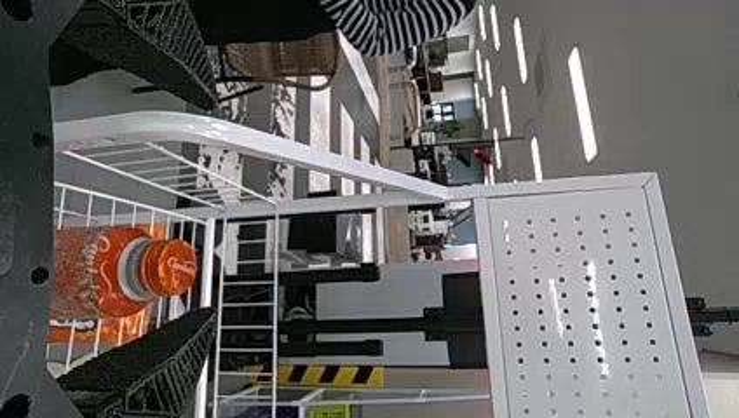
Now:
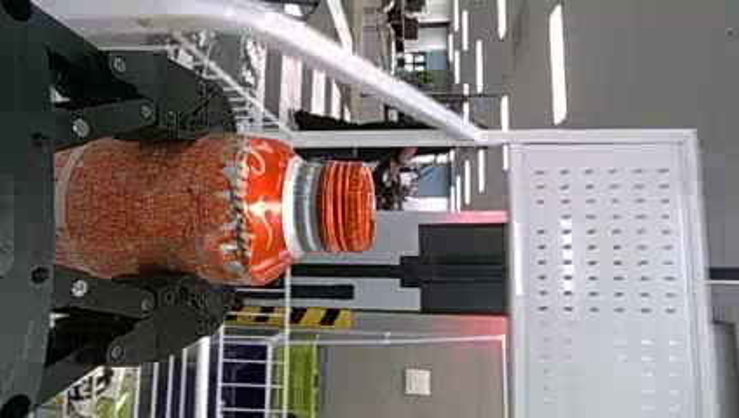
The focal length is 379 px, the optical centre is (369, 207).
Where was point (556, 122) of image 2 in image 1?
[586, 160]
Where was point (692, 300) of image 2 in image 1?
[676, 347]
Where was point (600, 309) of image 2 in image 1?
[579, 359]
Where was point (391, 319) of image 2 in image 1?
[422, 375]
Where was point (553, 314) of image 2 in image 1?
[531, 365]
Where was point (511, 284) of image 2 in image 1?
[487, 336]
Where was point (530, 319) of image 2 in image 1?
[509, 371]
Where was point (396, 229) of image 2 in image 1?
[418, 280]
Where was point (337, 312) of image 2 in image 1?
[370, 369]
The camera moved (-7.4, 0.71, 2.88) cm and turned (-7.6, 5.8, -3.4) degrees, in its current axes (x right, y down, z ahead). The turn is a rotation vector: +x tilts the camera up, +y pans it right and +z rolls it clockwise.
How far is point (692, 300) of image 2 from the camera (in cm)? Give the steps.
In image 1: (676, 347)
Lens distortion: small
With the camera's turn undone = (676, 347) rotated by (7.6, -5.8, 3.4) degrees = (601, 299)
Shift in x = 601 - 692 = -91 px
Pixels from centre = 601 - 369 = 232 px
Depth = (focal length * move right - pixels from centre * move ahead) / shift = (379 * (-7.4) - 232 * 2.88) / (-91) = (-2804.6 - 668.16) / (-91) = -3472.76 / (-91) = 38.2 cm
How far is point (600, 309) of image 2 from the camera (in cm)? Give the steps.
In image 1: (579, 359)
Lens distortion: small
With the camera's turn undone = (579, 359) rotated by (7.6, -5.8, 3.4) degrees = (517, 308)
Shift in x = 517 - 600 = -83 px
Pixels from centre = 517 - 369 = 148 px
Depth = (focal length * move right - pixels from centre * move ahead) / shift = (379 * (-7.4) - 148 * 2.88) / (-83) = (-2804.6 - 426.24) / (-83) = -3230.84 / (-83) = 38.9 cm
